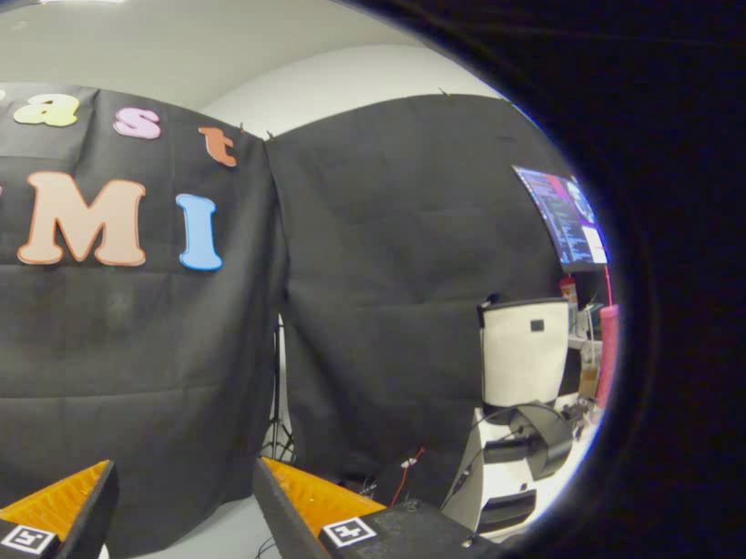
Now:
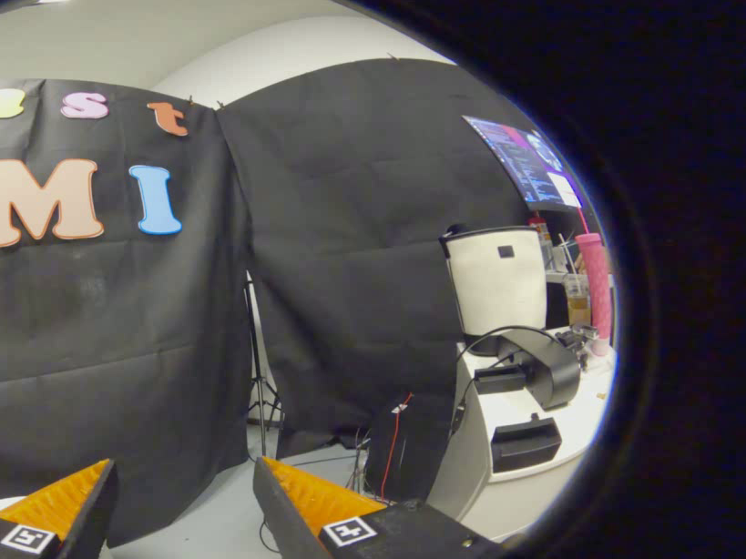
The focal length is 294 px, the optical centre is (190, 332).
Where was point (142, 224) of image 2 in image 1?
[184, 257]
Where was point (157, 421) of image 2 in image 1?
[171, 453]
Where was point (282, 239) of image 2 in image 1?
[319, 285]
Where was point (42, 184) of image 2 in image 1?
[89, 203]
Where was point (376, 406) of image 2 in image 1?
[387, 458]
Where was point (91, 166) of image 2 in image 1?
[139, 190]
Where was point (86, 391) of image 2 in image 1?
[107, 418]
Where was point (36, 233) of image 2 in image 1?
[79, 254]
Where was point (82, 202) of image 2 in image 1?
[127, 227]
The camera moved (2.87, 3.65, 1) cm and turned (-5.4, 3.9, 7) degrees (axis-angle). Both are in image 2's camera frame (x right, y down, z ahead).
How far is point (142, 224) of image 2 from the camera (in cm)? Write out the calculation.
In image 1: (184, 257)
Lens distortion: too large to triangulate
Estimated depth ≈ 77.1 cm
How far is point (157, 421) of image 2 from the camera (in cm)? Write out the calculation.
In image 1: (171, 453)
Lens distortion: too large to triangulate
Estimated depth ≈ 71.8 cm
